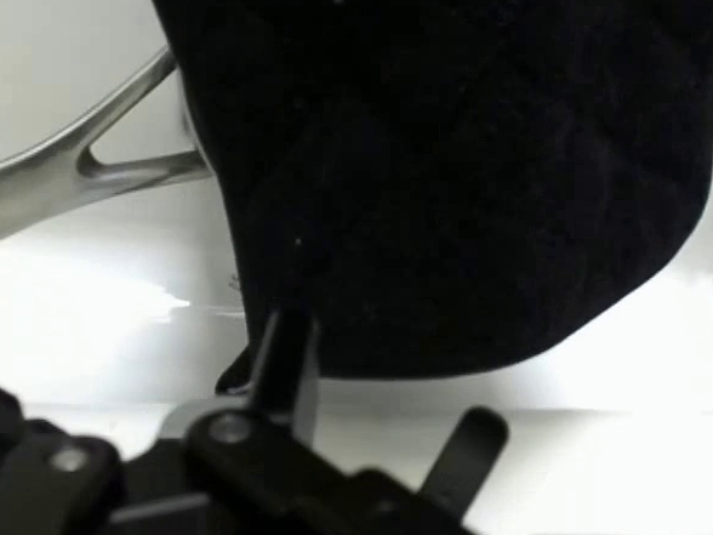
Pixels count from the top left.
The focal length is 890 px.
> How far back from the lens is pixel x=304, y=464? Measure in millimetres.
108 mm
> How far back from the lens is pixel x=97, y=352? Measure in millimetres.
476 mm
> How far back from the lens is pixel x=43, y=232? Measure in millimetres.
432 mm
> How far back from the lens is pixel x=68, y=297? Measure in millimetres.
457 mm
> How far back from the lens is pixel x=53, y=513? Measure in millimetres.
100 mm
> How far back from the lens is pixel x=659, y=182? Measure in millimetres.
281 mm
